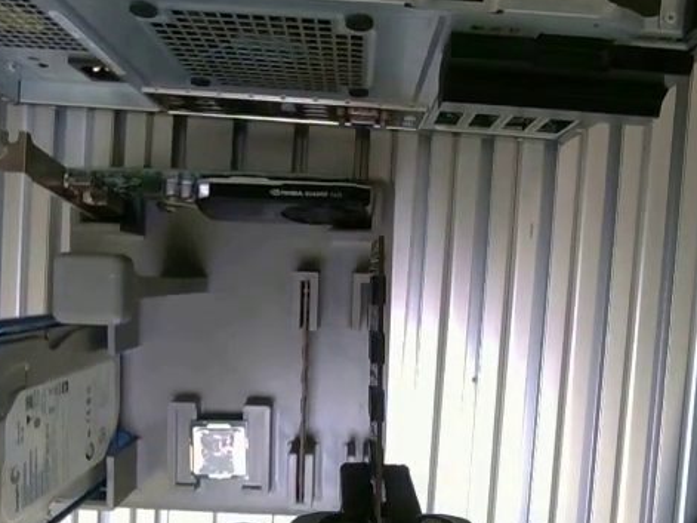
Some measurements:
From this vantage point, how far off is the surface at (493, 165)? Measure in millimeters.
About 375mm
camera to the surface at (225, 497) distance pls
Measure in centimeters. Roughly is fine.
About 37cm
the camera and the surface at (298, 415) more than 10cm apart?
Yep
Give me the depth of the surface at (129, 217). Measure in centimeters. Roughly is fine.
About 35cm
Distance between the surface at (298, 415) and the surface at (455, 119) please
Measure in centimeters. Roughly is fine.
About 20cm
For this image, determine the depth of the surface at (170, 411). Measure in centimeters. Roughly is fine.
About 36cm
